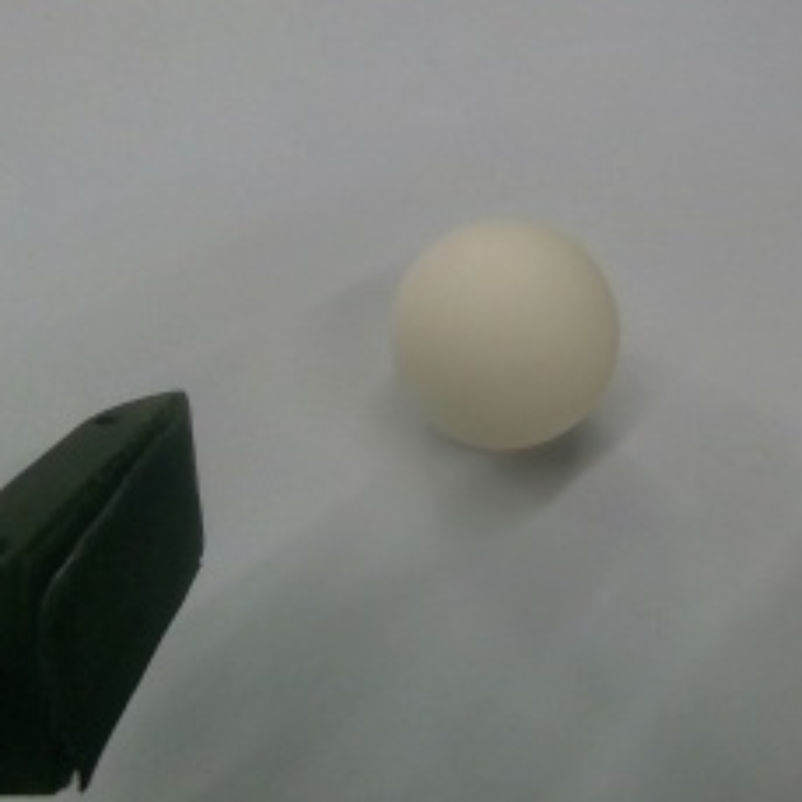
[request] Before the grasp: does the white ball fit within a 0.02 metres grip aperture? Return a boolean.
[reply] False
[request] What's the depth to the white ball? Answer in m. No need to be exact.
[reply] 0.12 metres.
